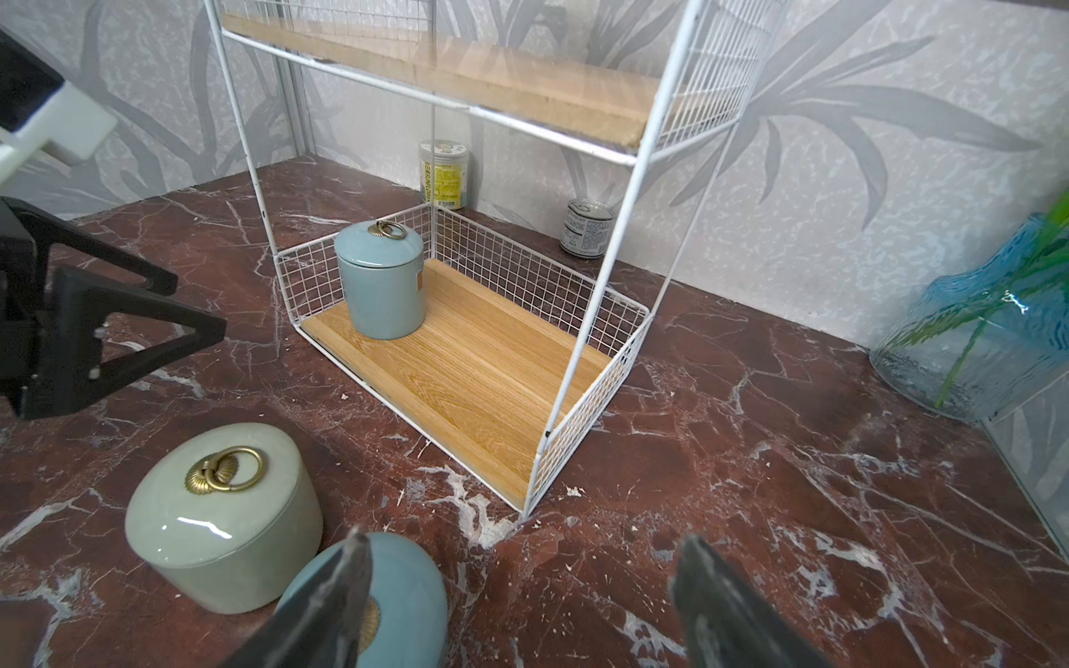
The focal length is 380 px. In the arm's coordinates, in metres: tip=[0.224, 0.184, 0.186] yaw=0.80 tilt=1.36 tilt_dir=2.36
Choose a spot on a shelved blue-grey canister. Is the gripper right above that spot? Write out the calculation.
Shelved blue-grey canister: at (376, 246)
Where the gripper would land: below the image
Gap right in the image ≈ -0.131 m
Gap up in the image ≈ 0.270 m
Image right, in the arm's axes = (cos(yaw), sin(yaw)) = (cos(0.80), sin(0.80)) = (0.697, 0.717)
Image up, in the arm's axes = (-sin(yaw), cos(yaw)) = (-0.717, 0.697)
Move = gap right * image right + gap up * image up = -0.131 * (0.697, 0.717) + 0.270 * (-0.717, 0.697) = (-0.285, 0.094) m
Target = tip + move = (0.224, 0.184) + (-0.285, 0.094) = (-0.061, 0.278) m
Distance to move = sqrt((-0.285)^2 + 0.094^2) = 0.300 m
Lined up (within 0.02 m)? 0.300 >= 0.02, so no
